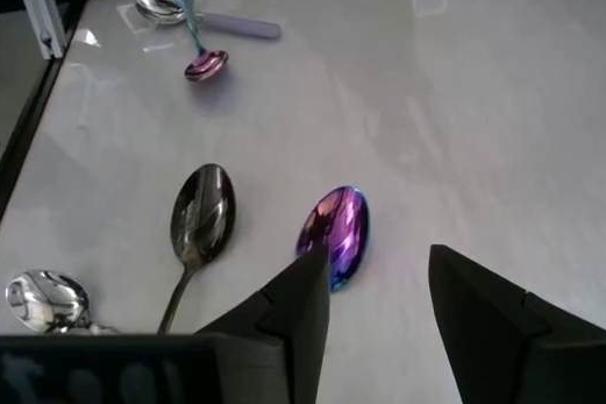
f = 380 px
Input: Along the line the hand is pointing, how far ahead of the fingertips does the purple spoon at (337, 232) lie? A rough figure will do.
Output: That'd be 10 cm.
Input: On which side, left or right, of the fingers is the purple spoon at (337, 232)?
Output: Easy: left.
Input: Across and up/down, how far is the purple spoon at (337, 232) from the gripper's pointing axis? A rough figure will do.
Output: It's 2 cm to the left and 4 cm down.
